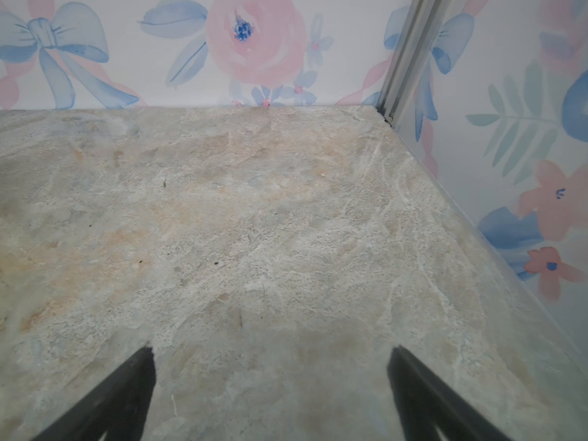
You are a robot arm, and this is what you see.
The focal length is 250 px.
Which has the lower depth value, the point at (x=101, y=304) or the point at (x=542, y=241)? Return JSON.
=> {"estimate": "point at (x=101, y=304)"}
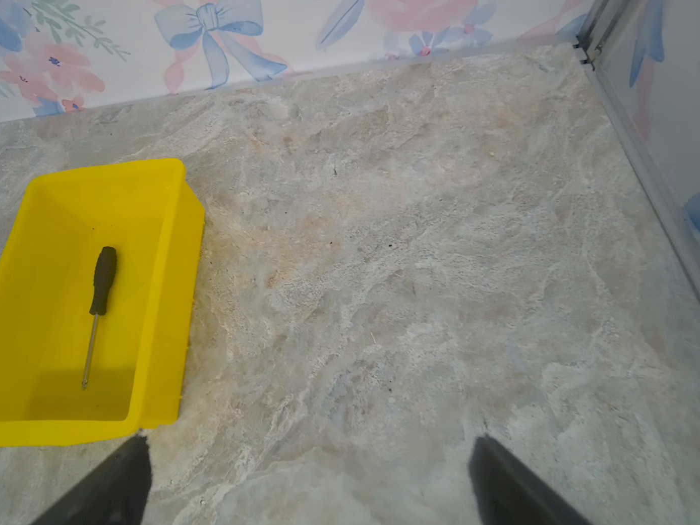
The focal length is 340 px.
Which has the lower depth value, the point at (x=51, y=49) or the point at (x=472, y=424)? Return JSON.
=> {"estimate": "point at (x=472, y=424)"}
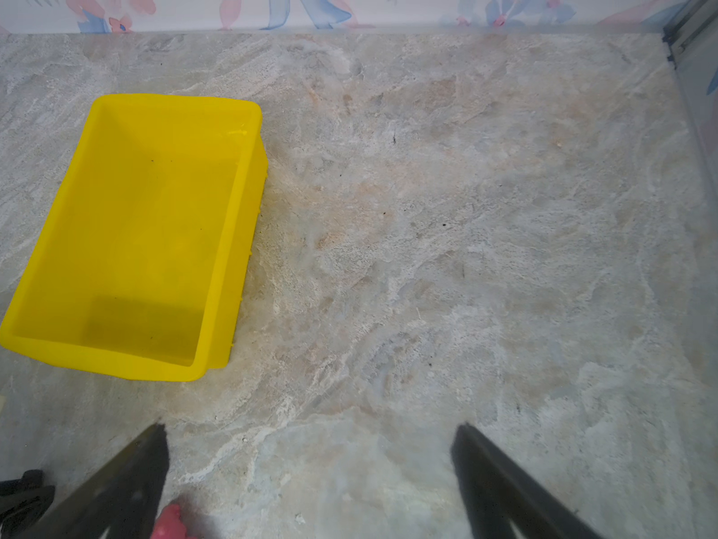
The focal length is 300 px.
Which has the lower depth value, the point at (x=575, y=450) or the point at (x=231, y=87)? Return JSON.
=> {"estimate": "point at (x=575, y=450)"}
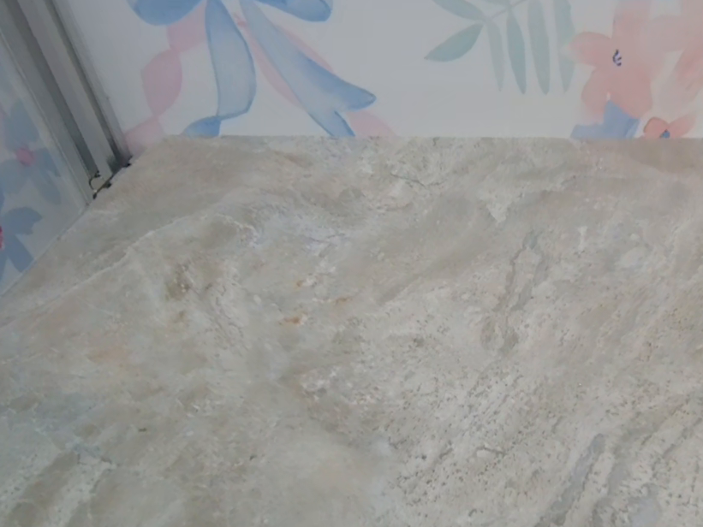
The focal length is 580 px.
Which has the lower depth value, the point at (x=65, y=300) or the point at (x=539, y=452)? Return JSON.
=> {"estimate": "point at (x=539, y=452)"}
